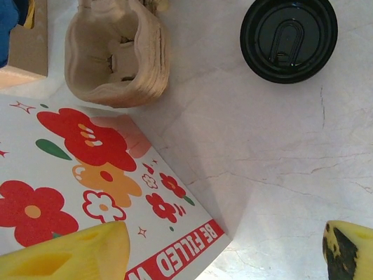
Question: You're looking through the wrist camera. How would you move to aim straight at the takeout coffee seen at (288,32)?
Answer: 65 millimetres to the right / 40 millimetres up

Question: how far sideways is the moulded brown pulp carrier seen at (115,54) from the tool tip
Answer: 127 millimetres to the left

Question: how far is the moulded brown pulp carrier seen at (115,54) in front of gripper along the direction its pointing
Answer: Approximately 262 millimetres

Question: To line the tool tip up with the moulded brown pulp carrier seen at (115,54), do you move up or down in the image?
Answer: Up

